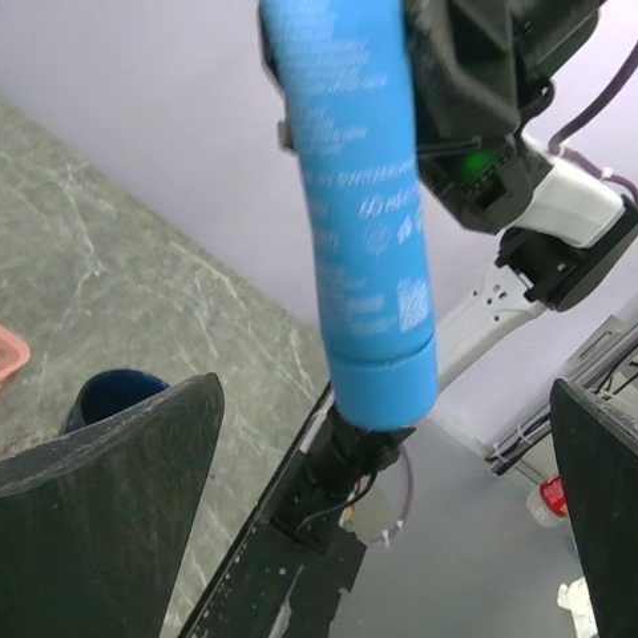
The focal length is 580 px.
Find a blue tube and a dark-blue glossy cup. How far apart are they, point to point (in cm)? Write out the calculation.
Blue tube: at (339, 47), depth ≈ 10.0 cm
Dark-blue glossy cup: at (116, 388), depth ≈ 48.2 cm
Difference across the image ≈ 25.6 cm
Depth difference = 48.2 − 10.0 = 38.2 cm
Distance = √(difference across the image² + depth difference²) = √(25.6² + 38.2²) = 46.0 cm
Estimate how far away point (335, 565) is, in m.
0.61
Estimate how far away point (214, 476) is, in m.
0.60
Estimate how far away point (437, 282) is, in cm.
86.8
